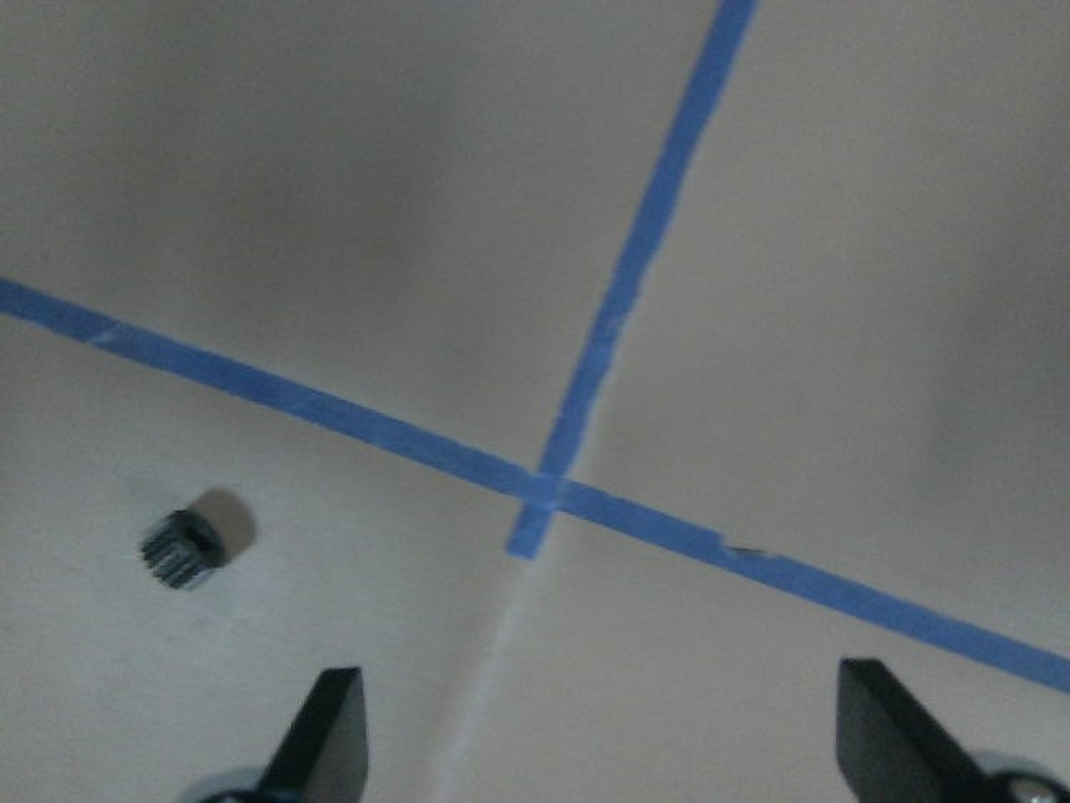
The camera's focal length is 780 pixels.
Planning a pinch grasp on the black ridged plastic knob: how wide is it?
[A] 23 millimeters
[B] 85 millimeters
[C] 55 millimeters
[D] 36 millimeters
A
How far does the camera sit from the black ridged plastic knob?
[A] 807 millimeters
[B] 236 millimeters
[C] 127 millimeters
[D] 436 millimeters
B
